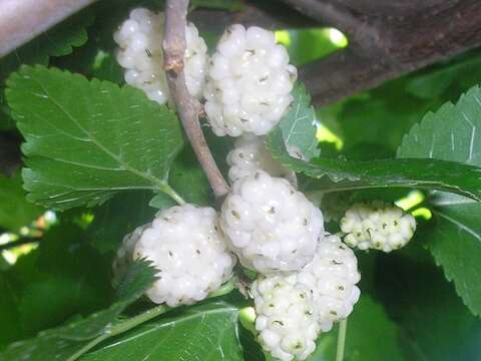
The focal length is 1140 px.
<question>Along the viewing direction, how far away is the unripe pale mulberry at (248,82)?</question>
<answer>8.5 in</answer>
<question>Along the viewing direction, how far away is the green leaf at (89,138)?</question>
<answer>8.8 in</answer>
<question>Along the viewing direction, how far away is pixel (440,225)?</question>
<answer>10.6 in</answer>
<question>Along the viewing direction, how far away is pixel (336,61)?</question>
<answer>12.4 in</answer>
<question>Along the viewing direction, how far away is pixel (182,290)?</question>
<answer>8.7 in</answer>
